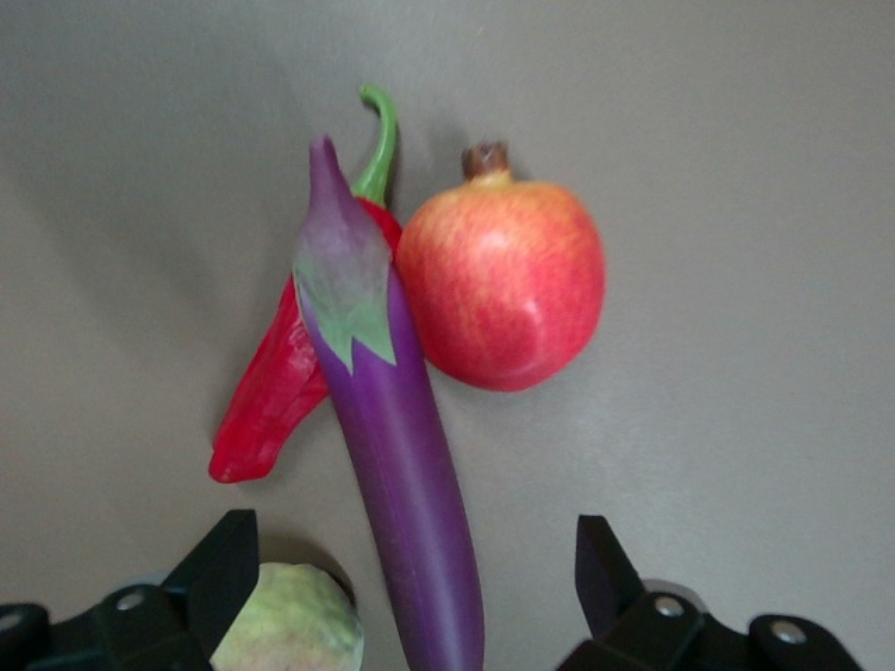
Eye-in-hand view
Determine the lateral and vertical displacement of the end effector required to align it with the chili at pixel x=274, y=400 in the end effector's frame. Reply in plain English.
Answer:
2.3 in left and 1.4 in up to line up with the chili at pixel x=274, y=400.
Robot self-check: advance 2 in in gripper direction; still short of the eggplant at pixel x=397, y=463?
Answer:
Nope.
how much to move the arm left or right and up or down so it lines up with the eggplant at pixel x=397, y=463
Answer in a sentence.
Answer:
Move 0.3 in left and 0.7 in up.
